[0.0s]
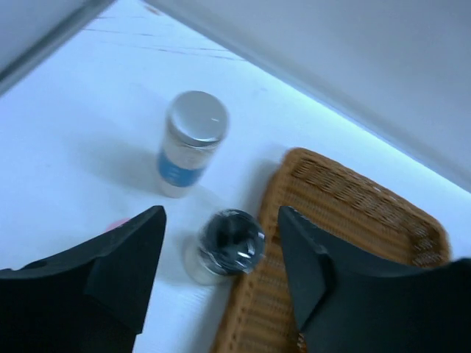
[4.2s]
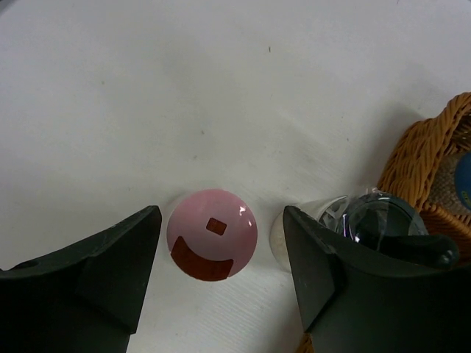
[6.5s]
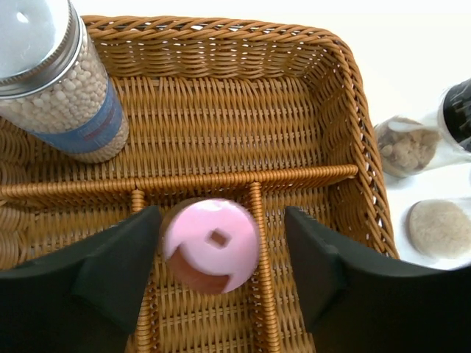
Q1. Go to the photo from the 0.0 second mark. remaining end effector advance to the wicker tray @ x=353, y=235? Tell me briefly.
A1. It's 0.134 metres.

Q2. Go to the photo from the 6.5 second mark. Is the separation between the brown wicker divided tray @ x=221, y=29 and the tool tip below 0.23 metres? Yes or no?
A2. yes

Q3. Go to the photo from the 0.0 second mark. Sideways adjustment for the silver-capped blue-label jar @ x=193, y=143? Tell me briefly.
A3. 0.029 metres to the left, more or less.

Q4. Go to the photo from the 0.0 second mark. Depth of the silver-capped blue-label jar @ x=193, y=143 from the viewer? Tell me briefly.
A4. Maybe 0.263 metres.

